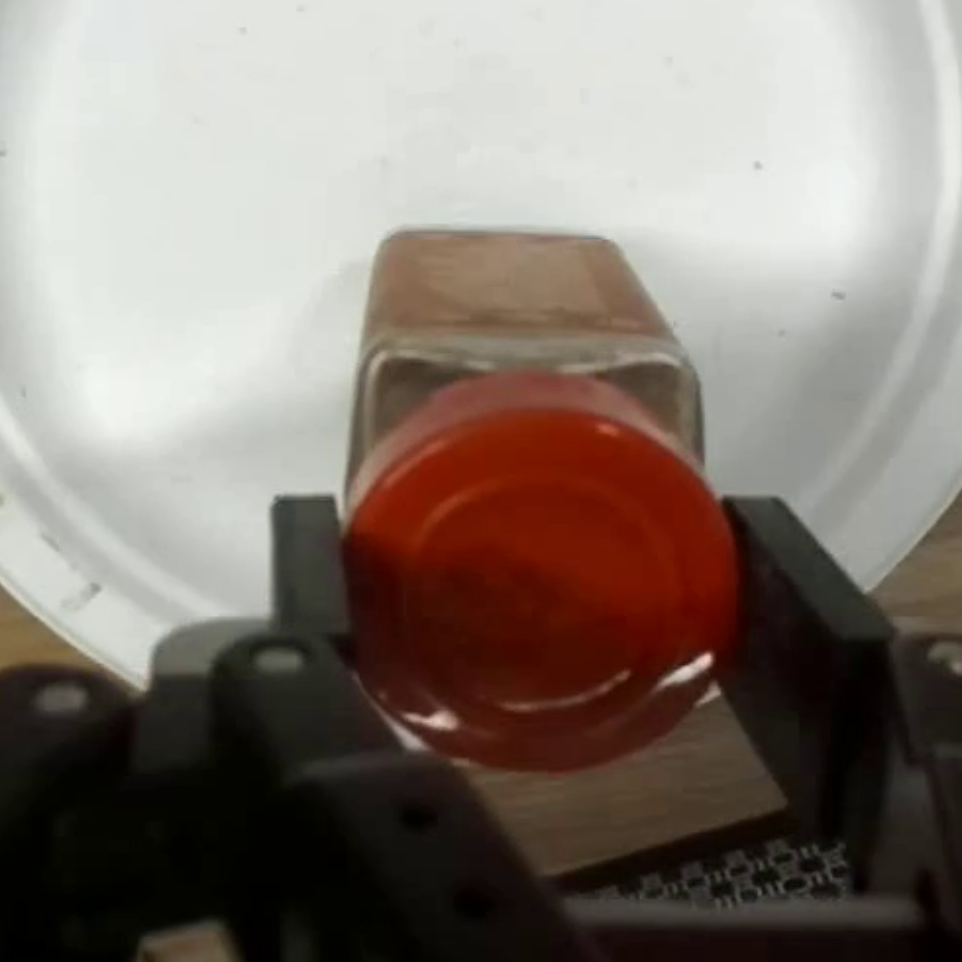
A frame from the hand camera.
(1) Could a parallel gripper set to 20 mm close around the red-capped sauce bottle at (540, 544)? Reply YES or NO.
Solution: NO
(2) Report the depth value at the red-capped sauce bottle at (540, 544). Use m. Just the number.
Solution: 0.156
